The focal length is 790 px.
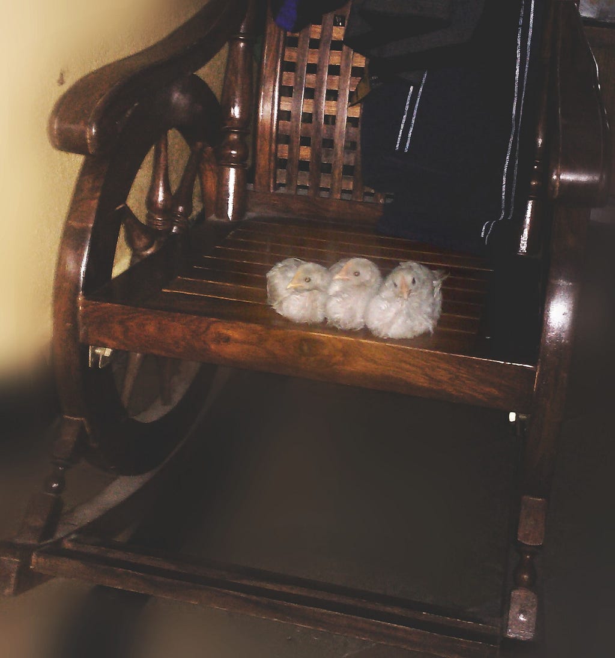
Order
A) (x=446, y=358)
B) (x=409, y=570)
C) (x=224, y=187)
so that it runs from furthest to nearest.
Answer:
(x=224, y=187) → (x=409, y=570) → (x=446, y=358)

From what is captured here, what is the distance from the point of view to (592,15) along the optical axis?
3018 mm

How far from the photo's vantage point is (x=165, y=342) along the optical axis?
103cm

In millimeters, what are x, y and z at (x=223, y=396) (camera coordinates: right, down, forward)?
(-191, 153, 1794)

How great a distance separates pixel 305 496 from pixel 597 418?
2.54 feet

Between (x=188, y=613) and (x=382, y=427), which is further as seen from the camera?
(x=382, y=427)

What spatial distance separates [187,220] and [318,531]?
0.58 m

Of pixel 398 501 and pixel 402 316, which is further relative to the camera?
pixel 398 501

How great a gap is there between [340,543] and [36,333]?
2.05 ft

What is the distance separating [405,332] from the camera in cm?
101

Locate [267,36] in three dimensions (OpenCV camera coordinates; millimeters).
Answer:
(-78, -571, 1543)

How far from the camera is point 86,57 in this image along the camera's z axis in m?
1.33

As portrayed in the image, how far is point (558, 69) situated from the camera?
1085 millimetres

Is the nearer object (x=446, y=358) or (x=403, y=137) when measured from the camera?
(x=446, y=358)

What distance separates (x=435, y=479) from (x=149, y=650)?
68 centimetres

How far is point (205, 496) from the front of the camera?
1.41m

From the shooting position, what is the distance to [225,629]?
3.60ft

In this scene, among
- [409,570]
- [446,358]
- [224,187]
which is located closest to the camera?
[446,358]

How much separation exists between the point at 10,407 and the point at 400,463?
74 cm

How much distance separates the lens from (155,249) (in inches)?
50.5

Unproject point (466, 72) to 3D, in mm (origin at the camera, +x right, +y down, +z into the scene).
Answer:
(280, -451, 1392)

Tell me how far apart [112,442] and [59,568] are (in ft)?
0.68

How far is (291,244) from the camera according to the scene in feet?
4.50
